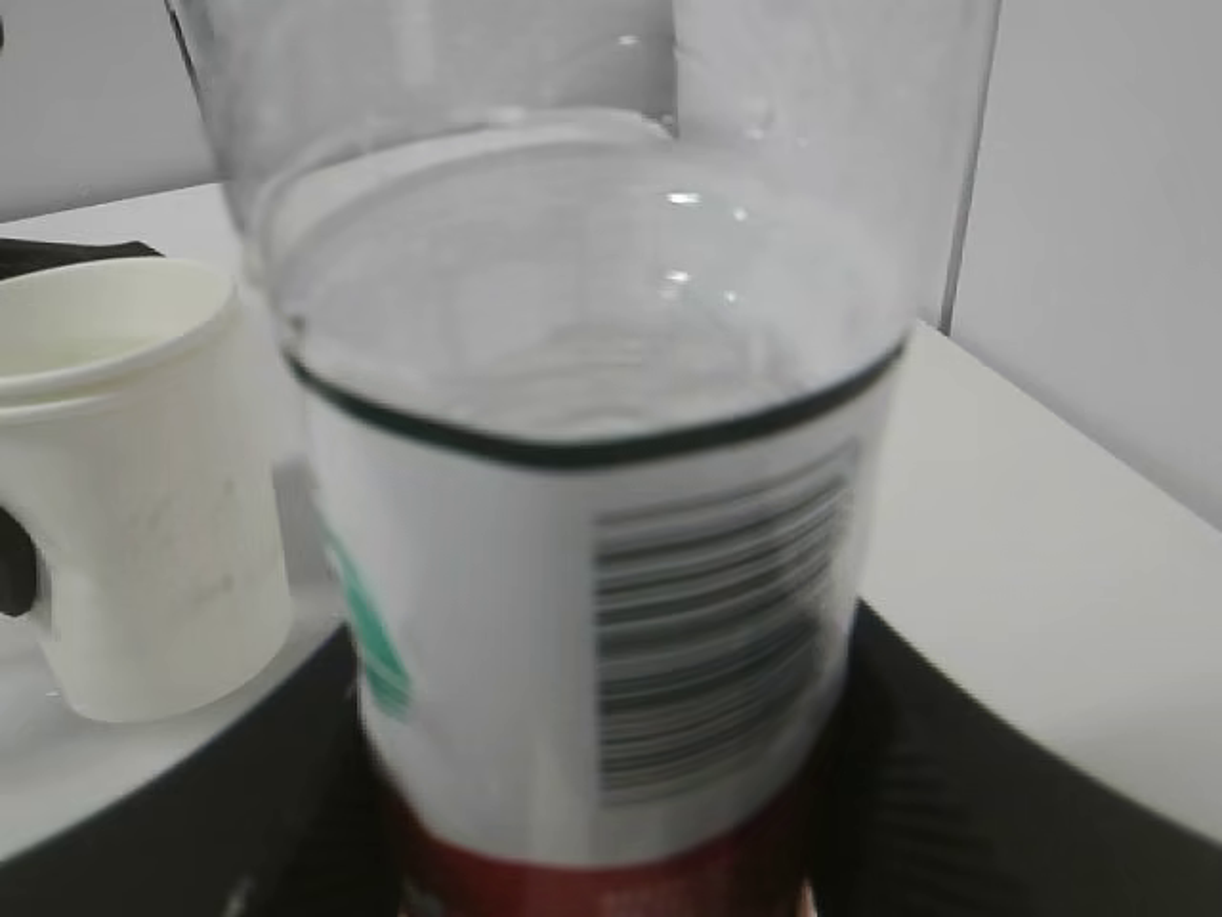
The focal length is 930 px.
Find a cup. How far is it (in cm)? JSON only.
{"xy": [142, 558], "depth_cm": 24.3}
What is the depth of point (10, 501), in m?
0.225
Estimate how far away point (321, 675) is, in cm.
8.9
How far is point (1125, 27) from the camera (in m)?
0.323
